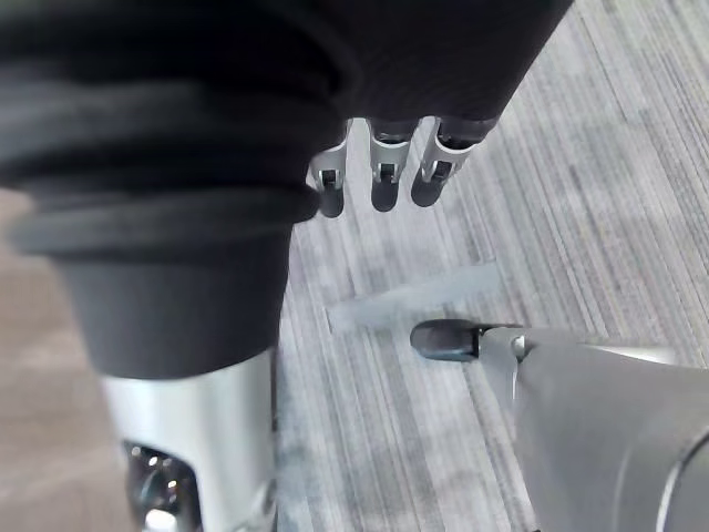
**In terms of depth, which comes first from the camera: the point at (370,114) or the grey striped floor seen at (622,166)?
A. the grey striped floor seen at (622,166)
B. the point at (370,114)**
B. the point at (370,114)

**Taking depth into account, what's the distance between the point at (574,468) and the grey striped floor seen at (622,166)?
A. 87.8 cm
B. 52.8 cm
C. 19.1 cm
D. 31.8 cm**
B. 52.8 cm

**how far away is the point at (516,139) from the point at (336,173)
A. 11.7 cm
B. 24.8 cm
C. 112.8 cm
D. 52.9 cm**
D. 52.9 cm

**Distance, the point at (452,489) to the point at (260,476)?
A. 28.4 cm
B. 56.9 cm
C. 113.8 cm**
B. 56.9 cm

